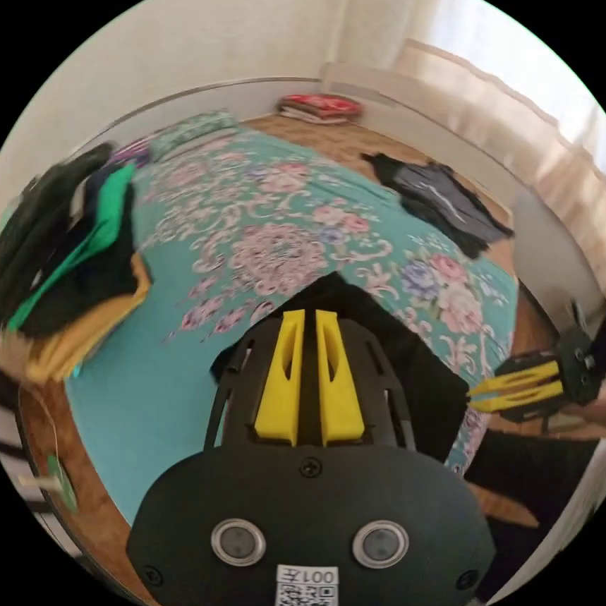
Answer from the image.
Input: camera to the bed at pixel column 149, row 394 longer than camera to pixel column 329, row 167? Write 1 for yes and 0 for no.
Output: 0
